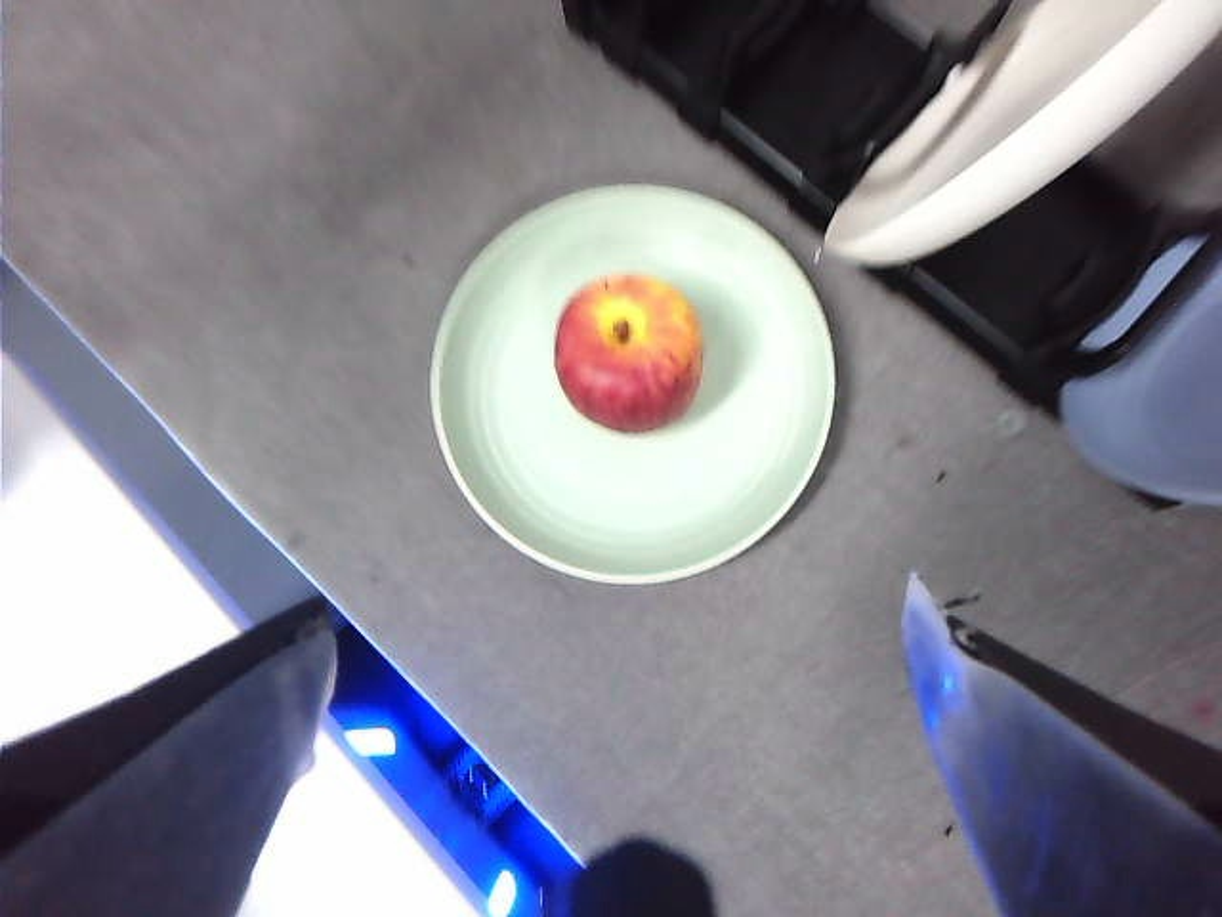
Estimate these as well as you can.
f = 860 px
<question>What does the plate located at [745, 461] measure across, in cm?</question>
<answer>Probably around 19.9 cm.</answer>
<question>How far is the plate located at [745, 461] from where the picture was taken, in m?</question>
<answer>Maybe 0.433 m.</answer>
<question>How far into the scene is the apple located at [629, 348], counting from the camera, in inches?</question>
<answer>Around 15.0 in.</answer>
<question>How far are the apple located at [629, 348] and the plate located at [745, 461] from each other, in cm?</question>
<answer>Around 9.3 cm.</answer>
